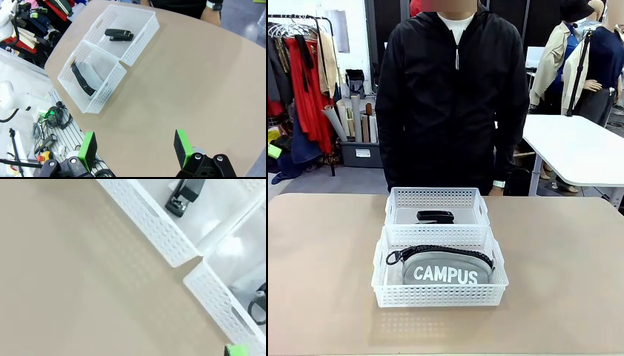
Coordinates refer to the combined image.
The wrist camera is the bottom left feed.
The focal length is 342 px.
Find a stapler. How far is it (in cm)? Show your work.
Pixel: (189, 188)
Edges: (178, 182), (199, 195)
Apparent span = √((199 − 178)² + (195 − 182)²) = 25 px
Physical span ≈ 3.9 cm
Depth = focal length × physical span ÷ apparent span = 342 × 3.9 ÷ 25 = 53.4 cm
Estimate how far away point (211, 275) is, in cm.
43.1
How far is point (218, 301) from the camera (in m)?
0.452
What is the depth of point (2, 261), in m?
0.423
